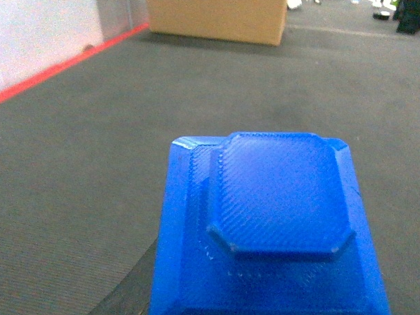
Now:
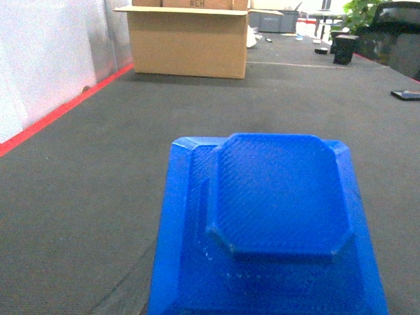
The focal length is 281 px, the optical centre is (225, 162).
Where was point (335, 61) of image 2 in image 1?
[398, 30]
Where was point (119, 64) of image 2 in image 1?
[135, 20]
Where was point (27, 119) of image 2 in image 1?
[2, 84]
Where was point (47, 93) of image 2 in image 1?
[32, 51]
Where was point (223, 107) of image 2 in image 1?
[245, 81]
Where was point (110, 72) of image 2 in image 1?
[123, 29]
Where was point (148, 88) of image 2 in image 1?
[161, 51]
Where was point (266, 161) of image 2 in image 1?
moved
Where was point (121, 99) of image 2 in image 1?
[124, 63]
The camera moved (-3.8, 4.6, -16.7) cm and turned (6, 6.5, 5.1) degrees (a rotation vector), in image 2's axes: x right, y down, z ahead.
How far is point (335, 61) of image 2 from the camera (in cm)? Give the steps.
In image 1: (398, 30)
Lens distortion: small
Corrected for the turn = (398, 30) rotated by (-6, -6.5, -5.1) degrees = (341, 59)
Shift in x = 341 - 335 = 6 px, too small to triangulate
Estimated depth ≈ 152.0 cm
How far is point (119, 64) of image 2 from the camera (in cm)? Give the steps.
In image 1: (135, 20)
Lens distortion: small
Corrected for the turn = (135, 20) rotated by (-6, -6.5, -5.1) degrees = (92, 60)
Shift in x = 92 - 119 = -27 px
Pixels from centre = 92 - 225 = -133 px
Depth = (focal length × move right - pixels from centre × move ahead) / shift = (281 × (-3.8) - (-133) × (-16.7)) / (-27) = (-1067.8 - 2221.1) / (-27) = -3288.9 / (-27) = 121.8 cm
